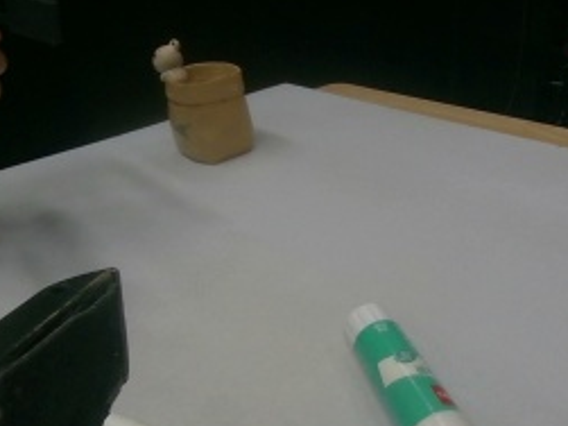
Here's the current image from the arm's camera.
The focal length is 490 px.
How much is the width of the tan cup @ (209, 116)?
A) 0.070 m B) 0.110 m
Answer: A
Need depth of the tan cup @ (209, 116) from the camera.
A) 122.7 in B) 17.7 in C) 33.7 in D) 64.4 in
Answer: B
